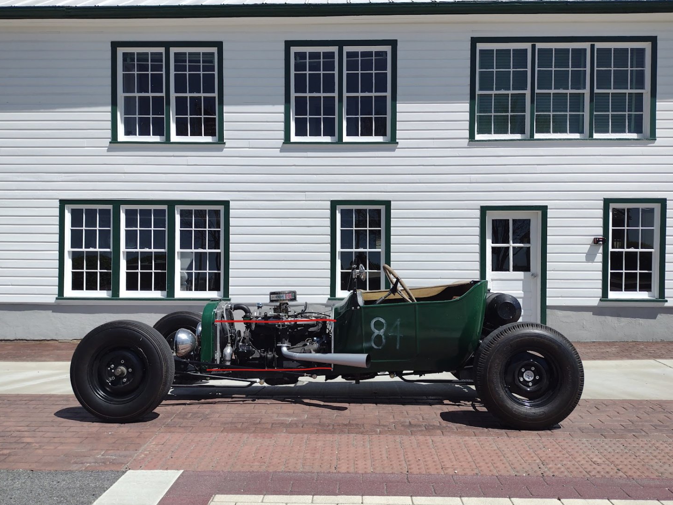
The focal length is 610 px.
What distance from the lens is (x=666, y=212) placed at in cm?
1130

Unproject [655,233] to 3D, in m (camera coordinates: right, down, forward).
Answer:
(6.01, -0.35, 11.40)

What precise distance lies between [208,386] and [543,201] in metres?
7.19

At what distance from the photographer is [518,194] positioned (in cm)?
1147

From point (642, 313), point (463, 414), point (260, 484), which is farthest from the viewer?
point (642, 313)

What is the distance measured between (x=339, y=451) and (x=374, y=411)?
1474mm

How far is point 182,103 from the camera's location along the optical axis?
11.9m

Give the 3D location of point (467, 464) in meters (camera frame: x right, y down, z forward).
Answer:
(1.03, 1.66, 4.74)

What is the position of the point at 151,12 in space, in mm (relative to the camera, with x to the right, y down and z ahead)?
(-3457, -4479, 11512)

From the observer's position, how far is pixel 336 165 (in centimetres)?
1163

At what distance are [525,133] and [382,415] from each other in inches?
287

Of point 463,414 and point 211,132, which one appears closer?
point 463,414

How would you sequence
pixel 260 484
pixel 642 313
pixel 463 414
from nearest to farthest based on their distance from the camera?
pixel 260 484 < pixel 463 414 < pixel 642 313

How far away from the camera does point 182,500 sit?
4.04m

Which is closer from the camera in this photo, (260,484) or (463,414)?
(260,484)

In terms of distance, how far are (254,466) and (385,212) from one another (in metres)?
7.49

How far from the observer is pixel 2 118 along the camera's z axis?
38.8 ft

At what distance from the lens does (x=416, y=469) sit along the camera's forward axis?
15.2 feet

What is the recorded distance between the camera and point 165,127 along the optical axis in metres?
11.8

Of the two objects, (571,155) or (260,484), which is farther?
(571,155)

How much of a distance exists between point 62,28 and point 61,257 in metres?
4.36

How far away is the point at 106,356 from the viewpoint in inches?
234

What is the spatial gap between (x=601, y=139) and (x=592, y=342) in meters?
3.79
